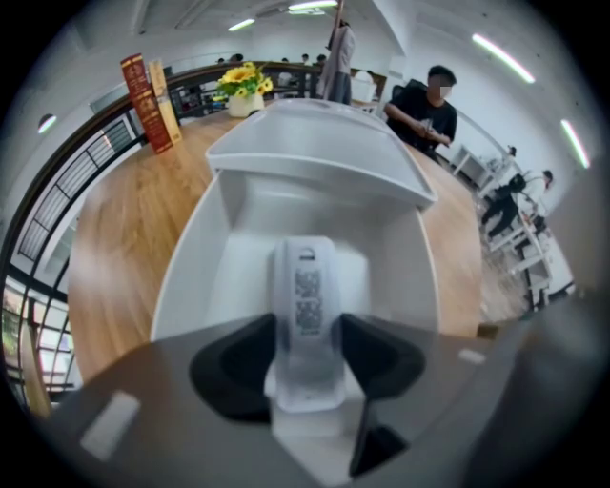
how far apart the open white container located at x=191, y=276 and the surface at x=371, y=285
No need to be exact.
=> 15 cm
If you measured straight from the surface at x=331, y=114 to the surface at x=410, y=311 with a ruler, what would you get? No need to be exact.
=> 25 cm
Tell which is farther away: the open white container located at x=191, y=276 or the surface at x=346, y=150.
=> the surface at x=346, y=150
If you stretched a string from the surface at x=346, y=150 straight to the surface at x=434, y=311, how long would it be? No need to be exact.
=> 15 cm
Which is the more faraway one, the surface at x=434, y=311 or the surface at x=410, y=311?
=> the surface at x=410, y=311
